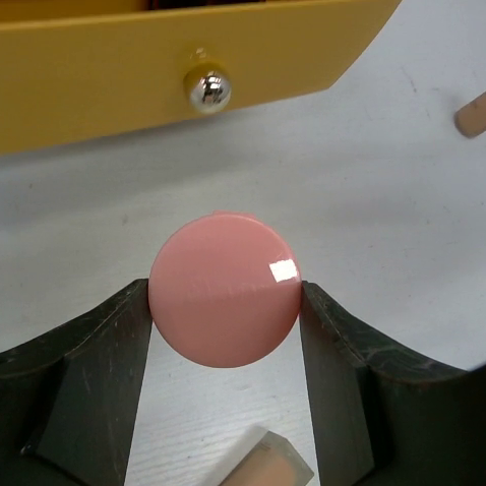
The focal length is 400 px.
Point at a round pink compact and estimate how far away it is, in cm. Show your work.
Pixel: (225, 288)
Edge pixels: (170, 345), (279, 236)
Size in pixels = √((279 - 170)² + (345 - 236)²) = 154 px
True size ≈ 5.5 cm
Depth = focal length × true size / size in pixels = 400 × 5.5 / 154 = 14.3 cm
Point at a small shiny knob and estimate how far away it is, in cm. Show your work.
Pixel: (208, 87)
Edge pixels: (186, 90), (231, 90)
Size in pixels = 231 - 186 = 45 px
True size ≈ 2.2 cm
Depth = focal length × true size / size in pixels = 400 × 2.2 / 45 = 19.6 cm
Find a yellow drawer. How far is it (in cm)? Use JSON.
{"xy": [75, 89], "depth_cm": 17.0}
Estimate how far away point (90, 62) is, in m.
0.161
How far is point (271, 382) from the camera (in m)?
0.305
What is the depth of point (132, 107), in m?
0.197
